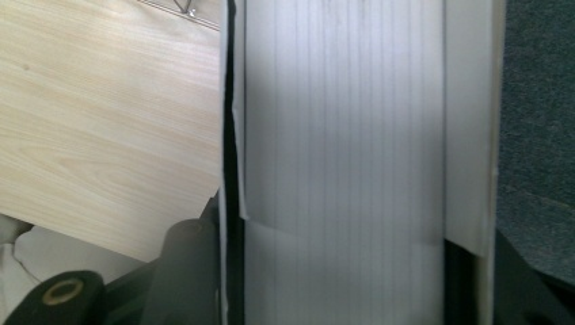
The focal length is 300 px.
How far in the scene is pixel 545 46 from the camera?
0.90 metres

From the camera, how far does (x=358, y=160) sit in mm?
71

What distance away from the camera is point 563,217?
0.93 metres

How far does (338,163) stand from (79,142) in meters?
0.32

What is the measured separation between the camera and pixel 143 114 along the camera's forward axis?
29.1cm

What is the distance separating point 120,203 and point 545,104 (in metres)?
1.18

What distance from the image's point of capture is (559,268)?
94.2cm

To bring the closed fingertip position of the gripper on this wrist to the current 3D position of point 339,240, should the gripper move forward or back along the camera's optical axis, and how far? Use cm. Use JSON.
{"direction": "back", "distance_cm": 4.1}

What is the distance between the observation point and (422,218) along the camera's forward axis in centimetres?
7.1

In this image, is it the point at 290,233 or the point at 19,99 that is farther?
the point at 19,99

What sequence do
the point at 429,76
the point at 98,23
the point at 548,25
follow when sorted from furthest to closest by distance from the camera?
the point at 548,25
the point at 98,23
the point at 429,76

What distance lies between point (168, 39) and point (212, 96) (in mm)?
69

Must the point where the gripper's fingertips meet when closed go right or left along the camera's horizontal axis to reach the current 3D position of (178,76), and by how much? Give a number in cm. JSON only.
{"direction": "left", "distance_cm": 11.5}

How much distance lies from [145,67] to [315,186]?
0.916 ft

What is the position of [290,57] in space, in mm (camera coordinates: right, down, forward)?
(1, -25, 72)

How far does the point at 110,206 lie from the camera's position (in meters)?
0.30

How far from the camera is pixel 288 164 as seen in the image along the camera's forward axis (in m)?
0.07

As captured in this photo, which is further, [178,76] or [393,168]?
[178,76]

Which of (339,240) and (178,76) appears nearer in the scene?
(339,240)

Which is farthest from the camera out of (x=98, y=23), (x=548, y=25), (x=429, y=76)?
(x=548, y=25)

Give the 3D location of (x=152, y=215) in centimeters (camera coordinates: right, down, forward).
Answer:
(-13.6, 5.5, 29.8)

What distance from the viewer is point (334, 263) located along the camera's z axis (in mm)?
72

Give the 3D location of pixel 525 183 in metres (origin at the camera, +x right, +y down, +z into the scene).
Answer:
(0.760, 0.069, 0.931)

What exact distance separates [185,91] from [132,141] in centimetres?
7.3

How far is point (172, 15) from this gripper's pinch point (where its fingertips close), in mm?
257

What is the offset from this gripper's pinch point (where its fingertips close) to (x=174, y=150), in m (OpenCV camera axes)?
(-0.121, -0.018, 0.181)

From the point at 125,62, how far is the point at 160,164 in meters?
0.11
